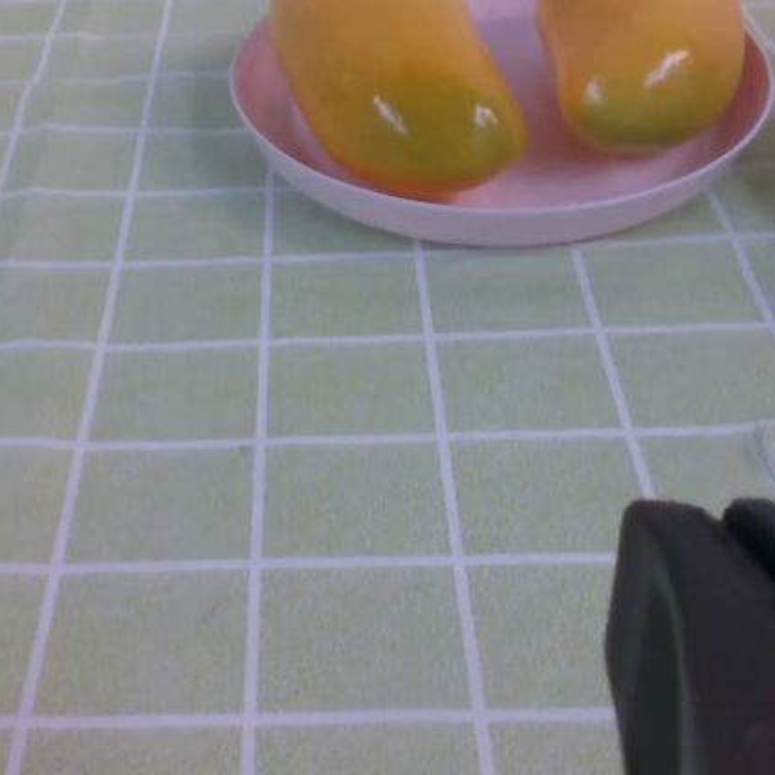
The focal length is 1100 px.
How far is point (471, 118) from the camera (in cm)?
33.2
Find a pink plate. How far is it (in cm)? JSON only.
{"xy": [568, 193], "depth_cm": 36.7}
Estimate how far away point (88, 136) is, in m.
0.419
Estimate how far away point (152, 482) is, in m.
0.286
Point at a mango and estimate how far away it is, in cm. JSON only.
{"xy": [392, 77], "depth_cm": 33.7}
